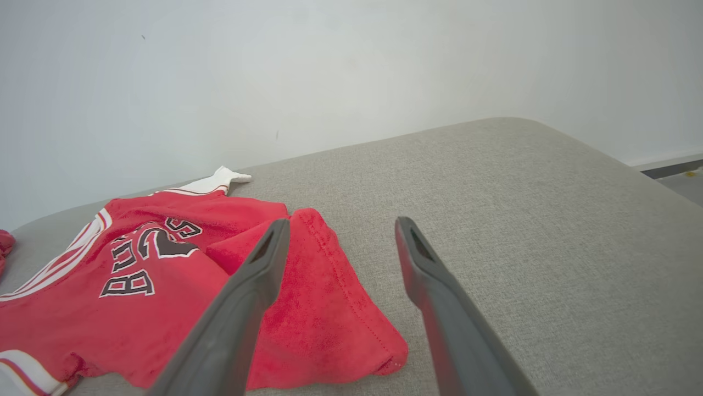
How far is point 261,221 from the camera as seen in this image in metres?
0.265

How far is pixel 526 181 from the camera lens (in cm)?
29.1

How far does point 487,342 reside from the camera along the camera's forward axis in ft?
0.202

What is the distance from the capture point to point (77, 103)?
552 mm

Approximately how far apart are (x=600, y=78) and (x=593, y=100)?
4.9 cm

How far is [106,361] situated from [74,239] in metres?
0.272

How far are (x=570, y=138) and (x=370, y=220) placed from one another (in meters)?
0.324

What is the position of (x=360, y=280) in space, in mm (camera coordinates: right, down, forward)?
(8, 69, 222)

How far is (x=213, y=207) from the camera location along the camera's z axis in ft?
1.001

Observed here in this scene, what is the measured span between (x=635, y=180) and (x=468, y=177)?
166 millimetres

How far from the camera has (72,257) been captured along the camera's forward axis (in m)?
0.303

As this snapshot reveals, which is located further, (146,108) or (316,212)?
(146,108)

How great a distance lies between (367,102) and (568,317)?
1.672 ft

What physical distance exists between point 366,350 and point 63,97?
791mm

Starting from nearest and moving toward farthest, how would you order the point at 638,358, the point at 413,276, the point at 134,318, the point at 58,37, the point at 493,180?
the point at 413,276 → the point at 638,358 → the point at 134,318 → the point at 493,180 → the point at 58,37

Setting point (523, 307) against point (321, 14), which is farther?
point (321, 14)

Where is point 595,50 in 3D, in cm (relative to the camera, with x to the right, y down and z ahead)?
(51.5, -30.8, 54.3)

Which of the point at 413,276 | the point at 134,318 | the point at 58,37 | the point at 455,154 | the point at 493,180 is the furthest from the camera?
the point at 58,37

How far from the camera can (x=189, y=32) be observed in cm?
50.1

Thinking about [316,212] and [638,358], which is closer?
[638,358]

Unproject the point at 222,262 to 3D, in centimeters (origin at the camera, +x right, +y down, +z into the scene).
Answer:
(-10.4, 5.4, 21.9)

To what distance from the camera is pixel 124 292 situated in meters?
0.252

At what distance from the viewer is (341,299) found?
18.6cm
